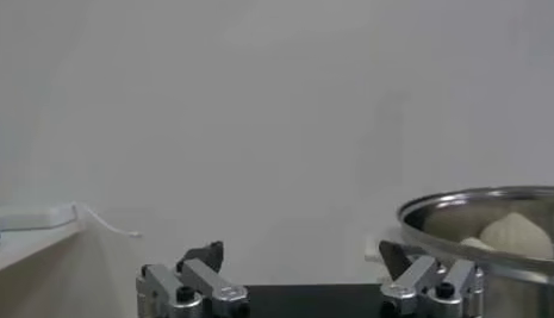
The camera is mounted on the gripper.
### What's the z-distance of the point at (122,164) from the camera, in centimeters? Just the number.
63.6

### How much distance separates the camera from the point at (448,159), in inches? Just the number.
24.8

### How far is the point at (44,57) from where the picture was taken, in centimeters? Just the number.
62.2

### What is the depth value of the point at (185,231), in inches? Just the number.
25.4

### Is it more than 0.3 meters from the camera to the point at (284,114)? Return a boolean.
true

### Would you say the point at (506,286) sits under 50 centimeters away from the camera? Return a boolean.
true

